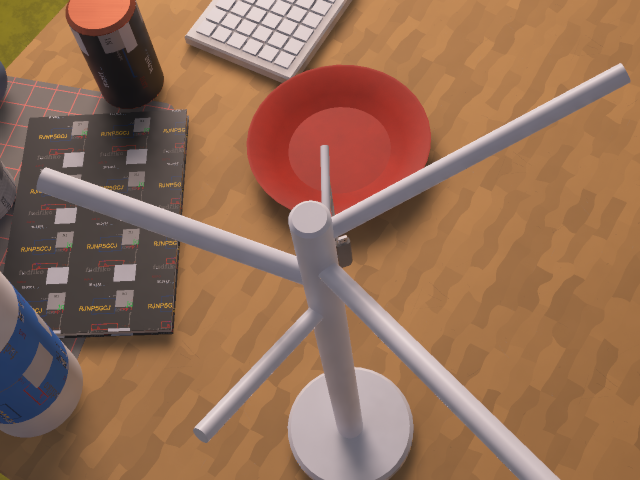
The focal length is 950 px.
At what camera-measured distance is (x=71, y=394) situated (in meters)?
0.804

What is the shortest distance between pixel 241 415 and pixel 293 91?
326mm

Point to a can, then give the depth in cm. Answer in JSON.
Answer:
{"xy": [117, 50], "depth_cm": 88.1}

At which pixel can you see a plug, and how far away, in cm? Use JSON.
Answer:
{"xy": [344, 251], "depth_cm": 72.9}

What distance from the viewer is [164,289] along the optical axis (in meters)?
0.852

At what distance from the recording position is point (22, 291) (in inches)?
34.00

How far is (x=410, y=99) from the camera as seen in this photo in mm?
915

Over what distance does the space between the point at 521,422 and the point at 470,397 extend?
378mm

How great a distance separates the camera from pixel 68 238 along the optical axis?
886mm

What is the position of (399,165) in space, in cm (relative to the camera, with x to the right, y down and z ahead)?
(7.5, -7.0, 89.4)

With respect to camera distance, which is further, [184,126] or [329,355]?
[184,126]

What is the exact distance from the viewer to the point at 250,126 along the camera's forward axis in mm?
914

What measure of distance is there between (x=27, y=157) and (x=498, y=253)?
46.6 centimetres

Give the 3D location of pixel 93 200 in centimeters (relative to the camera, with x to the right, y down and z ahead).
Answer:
(-12.5, -2.2, 52.0)

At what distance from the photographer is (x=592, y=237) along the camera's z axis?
85.3 centimetres

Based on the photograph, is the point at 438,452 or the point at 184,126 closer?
the point at 438,452

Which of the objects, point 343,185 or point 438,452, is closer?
point 438,452

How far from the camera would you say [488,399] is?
79.2 centimetres

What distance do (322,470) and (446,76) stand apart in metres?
0.416
